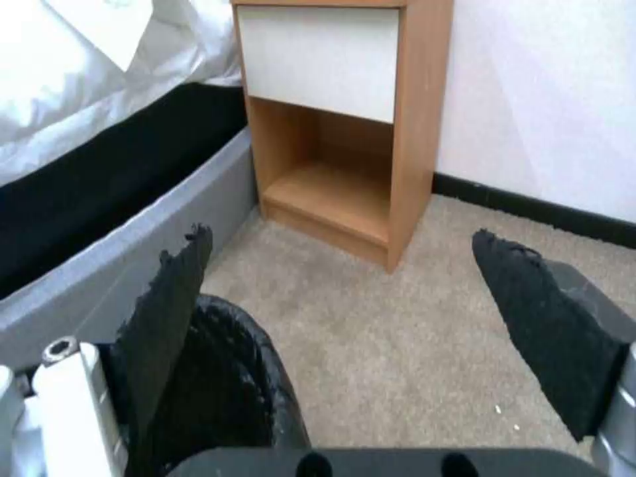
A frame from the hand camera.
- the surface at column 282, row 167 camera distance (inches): 37
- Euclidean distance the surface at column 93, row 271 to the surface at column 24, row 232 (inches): 4
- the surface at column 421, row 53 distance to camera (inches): 24
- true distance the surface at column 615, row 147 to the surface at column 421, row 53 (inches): 18
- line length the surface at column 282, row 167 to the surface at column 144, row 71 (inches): 17
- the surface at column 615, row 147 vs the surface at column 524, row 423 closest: surface at column 524, row 423
